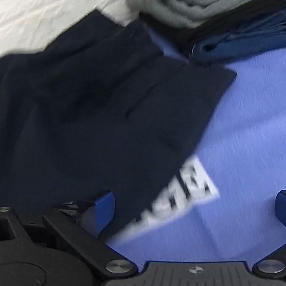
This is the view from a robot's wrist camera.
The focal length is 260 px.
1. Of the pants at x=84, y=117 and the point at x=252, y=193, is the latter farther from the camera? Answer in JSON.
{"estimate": false}
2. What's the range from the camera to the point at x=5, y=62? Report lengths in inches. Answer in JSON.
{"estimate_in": 9.3}
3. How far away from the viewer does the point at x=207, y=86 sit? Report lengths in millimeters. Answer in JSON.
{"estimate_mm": 208}
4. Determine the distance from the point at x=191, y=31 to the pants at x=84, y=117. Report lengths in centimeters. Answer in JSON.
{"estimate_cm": 13.1}
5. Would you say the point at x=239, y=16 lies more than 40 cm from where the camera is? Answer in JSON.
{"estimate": false}
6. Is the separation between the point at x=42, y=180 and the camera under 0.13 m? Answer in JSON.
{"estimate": false}
